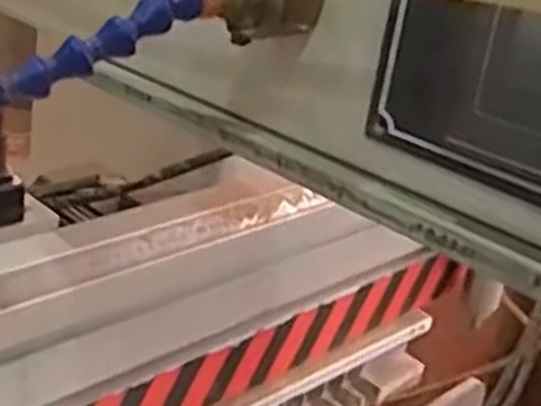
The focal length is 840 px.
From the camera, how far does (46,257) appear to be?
0.54 metres

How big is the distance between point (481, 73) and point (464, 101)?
1.2cm

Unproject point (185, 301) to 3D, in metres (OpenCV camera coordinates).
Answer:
(-0.065, 0.072, 0.629)

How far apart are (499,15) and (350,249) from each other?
1.639ft

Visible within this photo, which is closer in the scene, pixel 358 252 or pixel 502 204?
pixel 502 204

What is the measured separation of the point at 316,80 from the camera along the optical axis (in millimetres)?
367

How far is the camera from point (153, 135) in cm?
103.1

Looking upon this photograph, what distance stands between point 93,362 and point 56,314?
6.0cm

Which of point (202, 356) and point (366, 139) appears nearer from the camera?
point (366, 139)

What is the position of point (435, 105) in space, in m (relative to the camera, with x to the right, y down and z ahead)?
(0.058, -0.037, 0.323)

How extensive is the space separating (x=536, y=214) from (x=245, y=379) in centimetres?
45.1

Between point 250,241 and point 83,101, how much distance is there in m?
0.47

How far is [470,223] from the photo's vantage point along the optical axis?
0.33 m

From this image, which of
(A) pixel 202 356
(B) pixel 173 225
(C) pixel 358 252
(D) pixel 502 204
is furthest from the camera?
(C) pixel 358 252

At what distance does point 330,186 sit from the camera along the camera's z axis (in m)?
0.35

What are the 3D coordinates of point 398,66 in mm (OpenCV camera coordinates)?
(47, -53, 333)

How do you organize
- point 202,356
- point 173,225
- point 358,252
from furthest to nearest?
point 358,252 > point 202,356 > point 173,225

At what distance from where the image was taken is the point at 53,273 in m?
0.53

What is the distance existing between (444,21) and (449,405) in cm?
67.0

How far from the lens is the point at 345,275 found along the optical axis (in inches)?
30.82

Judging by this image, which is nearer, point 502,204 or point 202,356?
point 502,204

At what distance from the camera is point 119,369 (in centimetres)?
60.3

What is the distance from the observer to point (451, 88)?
12.44 inches
